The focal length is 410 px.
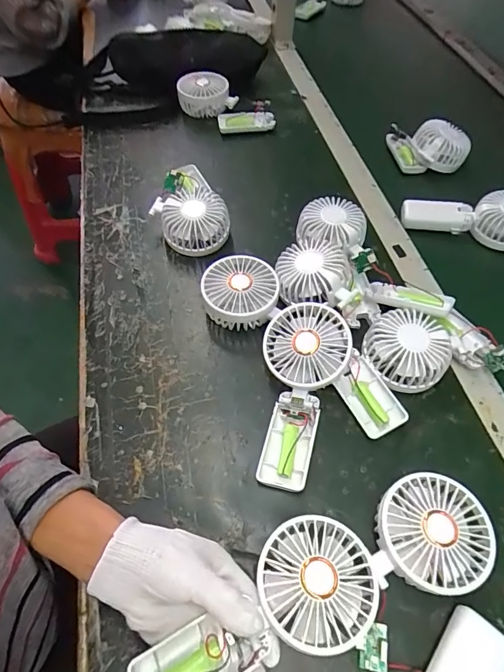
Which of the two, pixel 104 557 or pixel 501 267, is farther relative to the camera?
pixel 501 267

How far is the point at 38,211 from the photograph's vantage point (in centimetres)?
140.8

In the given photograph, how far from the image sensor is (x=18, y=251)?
177.4 centimetres

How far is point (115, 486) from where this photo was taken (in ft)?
1.239

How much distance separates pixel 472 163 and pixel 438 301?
14.46 inches

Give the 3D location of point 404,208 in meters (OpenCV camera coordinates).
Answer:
(0.229, -0.191, 0.612)

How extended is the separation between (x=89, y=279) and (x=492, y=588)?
52.9cm

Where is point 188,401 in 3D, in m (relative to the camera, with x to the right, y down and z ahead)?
(-0.066, 0.068, 0.427)

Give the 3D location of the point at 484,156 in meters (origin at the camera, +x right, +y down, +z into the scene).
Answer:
(0.381, -0.295, 0.671)

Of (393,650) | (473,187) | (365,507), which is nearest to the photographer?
(393,650)

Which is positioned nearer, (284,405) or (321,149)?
(284,405)

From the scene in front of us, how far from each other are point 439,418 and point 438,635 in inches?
7.43

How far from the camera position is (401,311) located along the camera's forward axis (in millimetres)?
448

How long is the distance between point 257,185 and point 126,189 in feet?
0.673

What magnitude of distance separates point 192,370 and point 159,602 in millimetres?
217

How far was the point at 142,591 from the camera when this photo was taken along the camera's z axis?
284 millimetres

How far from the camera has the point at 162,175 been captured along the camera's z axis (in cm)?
64.2

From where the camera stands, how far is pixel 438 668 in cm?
30.3

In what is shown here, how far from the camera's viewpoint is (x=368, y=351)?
441 mm

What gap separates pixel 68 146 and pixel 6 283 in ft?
2.373

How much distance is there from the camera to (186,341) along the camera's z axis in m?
0.470

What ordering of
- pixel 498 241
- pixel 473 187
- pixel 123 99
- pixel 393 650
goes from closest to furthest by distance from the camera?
pixel 393 650
pixel 498 241
pixel 473 187
pixel 123 99

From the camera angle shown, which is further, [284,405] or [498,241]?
[498,241]
